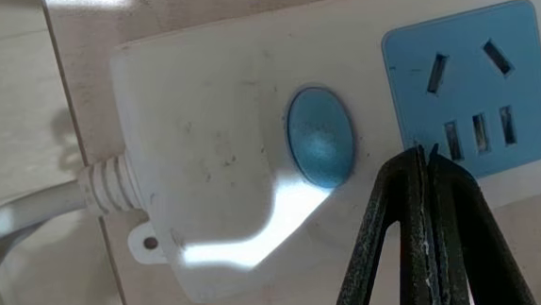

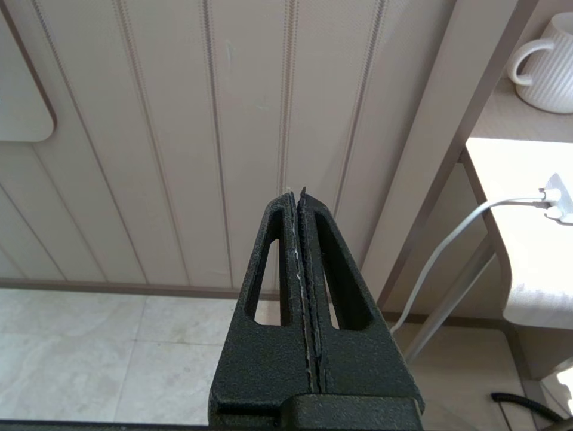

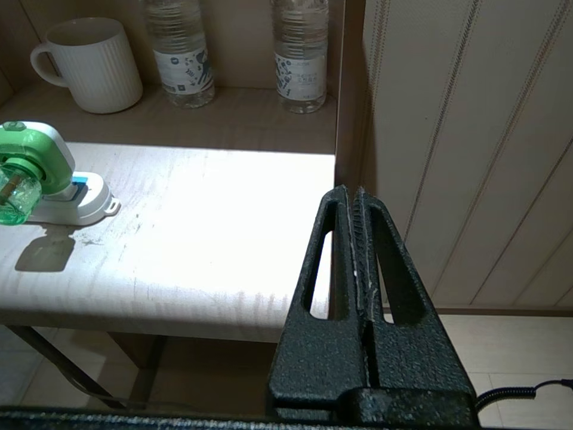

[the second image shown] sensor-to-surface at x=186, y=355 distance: 107.8cm.
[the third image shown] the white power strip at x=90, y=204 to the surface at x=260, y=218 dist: 16.7cm.
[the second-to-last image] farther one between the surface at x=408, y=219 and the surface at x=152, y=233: The surface at x=152, y=233.
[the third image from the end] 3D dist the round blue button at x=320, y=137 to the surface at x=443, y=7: 3.6cm.
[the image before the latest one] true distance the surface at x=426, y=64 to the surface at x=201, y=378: 91.4cm.
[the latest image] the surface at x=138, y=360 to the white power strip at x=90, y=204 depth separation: 64.4cm.
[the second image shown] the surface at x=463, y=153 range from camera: 49.2cm.
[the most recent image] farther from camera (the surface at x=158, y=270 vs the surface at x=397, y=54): The surface at x=397, y=54.
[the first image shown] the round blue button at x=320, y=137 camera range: 11.9cm.
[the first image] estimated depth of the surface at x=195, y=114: 12.2cm.
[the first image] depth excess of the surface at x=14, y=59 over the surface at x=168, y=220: 75.1cm.
